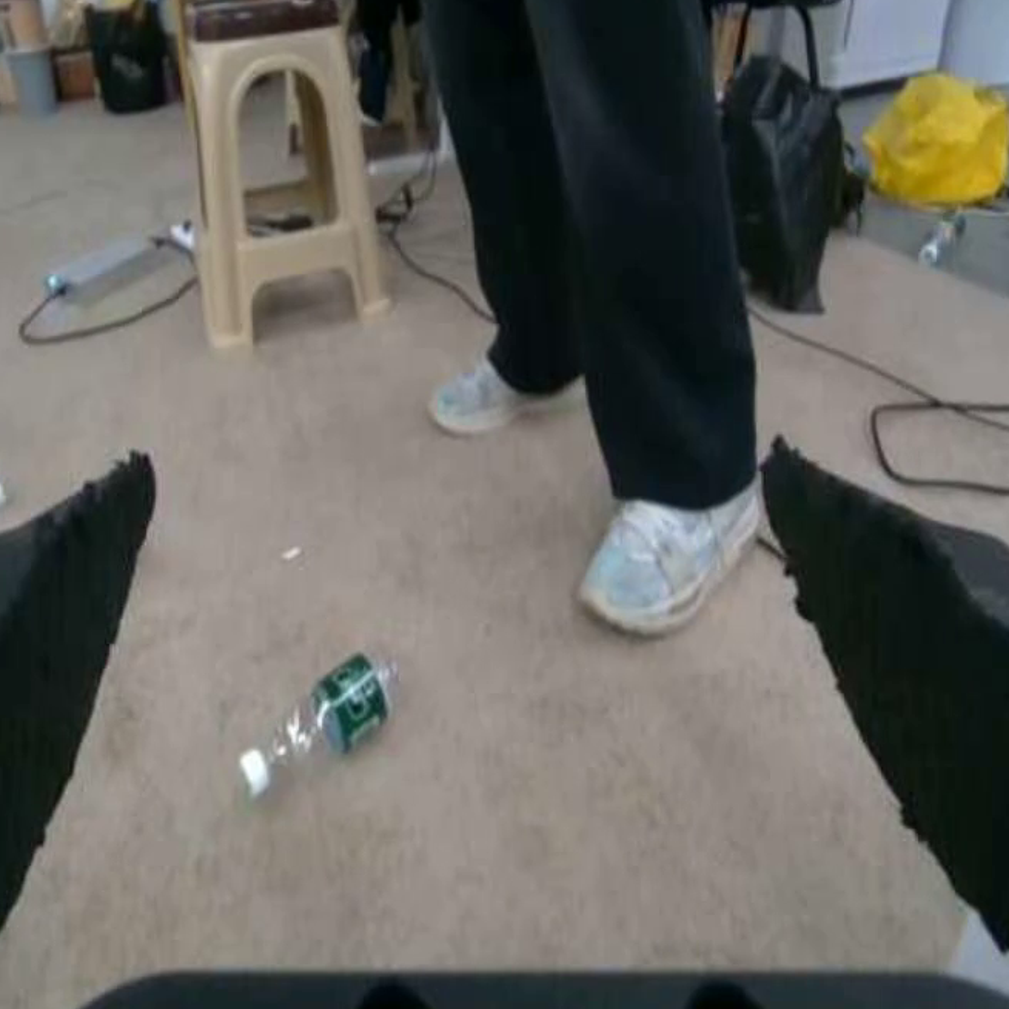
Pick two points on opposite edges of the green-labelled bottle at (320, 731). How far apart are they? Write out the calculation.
True span ≈ 6.6 cm
Edges: (298, 706), (340, 753)
Span in pixels = √((340 - 298)² + (753 - 706)²) = 63 px
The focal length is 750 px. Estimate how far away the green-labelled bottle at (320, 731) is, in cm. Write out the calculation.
Distance from the camera = focal length × true span / span in pixels = 750 × 6.6 / 63 = 78.6 cm
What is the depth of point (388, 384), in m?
1.355
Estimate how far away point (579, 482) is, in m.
1.088
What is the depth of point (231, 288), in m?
1.482
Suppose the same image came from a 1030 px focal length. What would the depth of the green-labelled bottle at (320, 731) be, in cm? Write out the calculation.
Distance from the camera = focal length × true span / span in pixels = 1030 × 6.6 / 63 = 107.9 cm
